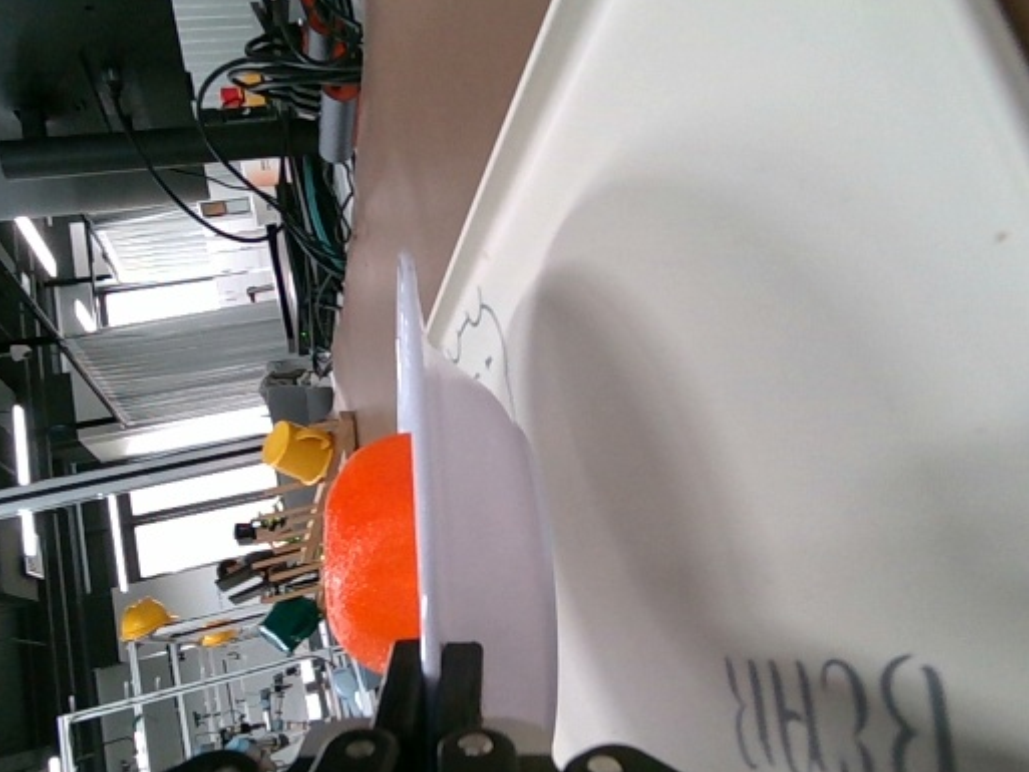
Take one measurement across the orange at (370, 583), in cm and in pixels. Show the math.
Actual span ≈ 6.2 cm
Edges: (364, 447), (374, 669)
Span in pixels = √((374 - 364)² + (669 - 447)²) = 222 px
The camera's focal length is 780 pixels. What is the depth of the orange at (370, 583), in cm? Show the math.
Depth = focal length · actual span / span in pixels = 780 · 6.2 / 222 = 21.8 cm
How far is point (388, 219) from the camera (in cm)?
57.6
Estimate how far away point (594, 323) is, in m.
0.25
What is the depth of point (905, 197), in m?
0.13
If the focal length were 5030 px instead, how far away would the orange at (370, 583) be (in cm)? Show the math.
Depth = focal length · actual span / span in pixels = 5030 · 6.2 / 222 = 140.5 cm
